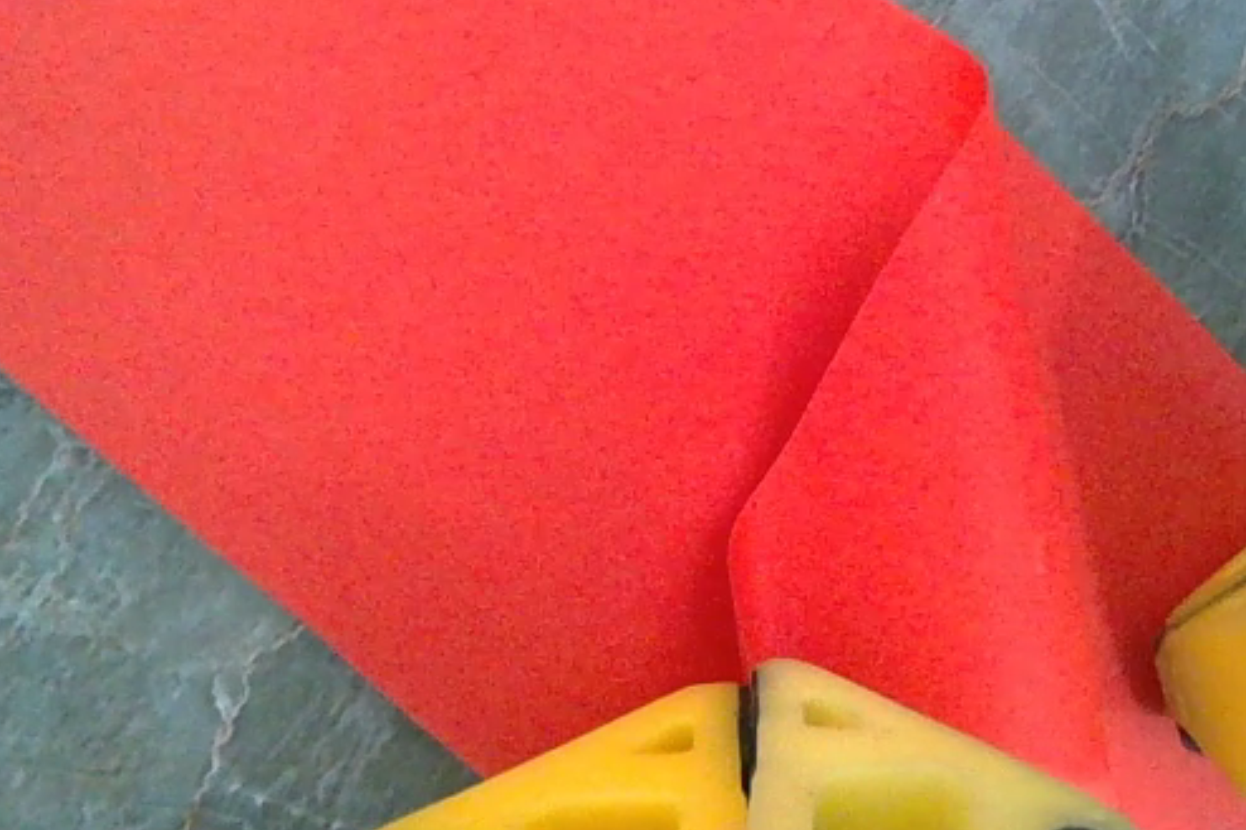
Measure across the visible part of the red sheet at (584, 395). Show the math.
True span ≈ 9.5 cm
Edge pixels: (357, 664), (904, 16)
Apparent span = √((904 - 357)² + (664 - 16)²) = 848 px
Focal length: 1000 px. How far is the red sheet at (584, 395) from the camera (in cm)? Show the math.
Distance = focal length · true span / apparent span = 1000 · 9.5 / 848 = 11.2 cm
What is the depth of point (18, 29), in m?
0.095
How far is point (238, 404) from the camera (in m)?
0.094
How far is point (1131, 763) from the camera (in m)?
0.113
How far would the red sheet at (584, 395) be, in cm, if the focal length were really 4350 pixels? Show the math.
Distance = focal length · true span / apparent span = 4350 · 9.5 / 848 = 48.7 cm
